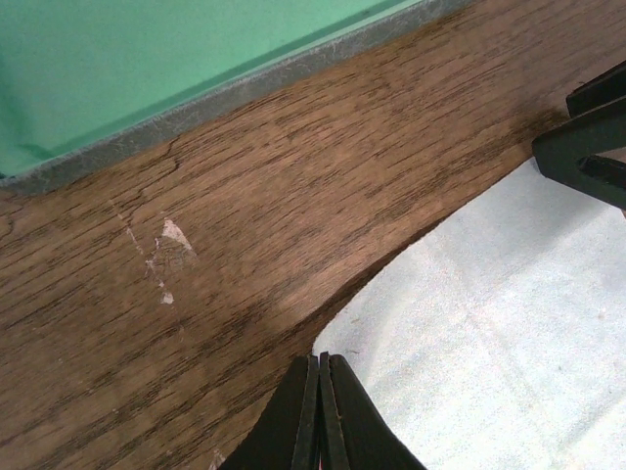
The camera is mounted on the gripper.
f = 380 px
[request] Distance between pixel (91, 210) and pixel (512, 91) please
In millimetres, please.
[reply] Roughly 141mm.
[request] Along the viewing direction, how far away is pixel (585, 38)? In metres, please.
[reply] Roughly 0.143m.
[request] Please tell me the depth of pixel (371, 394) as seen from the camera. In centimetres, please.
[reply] Roughly 11.5cm.
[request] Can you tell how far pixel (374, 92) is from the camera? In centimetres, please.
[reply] Roughly 12.4cm.
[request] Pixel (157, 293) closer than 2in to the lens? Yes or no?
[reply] No.
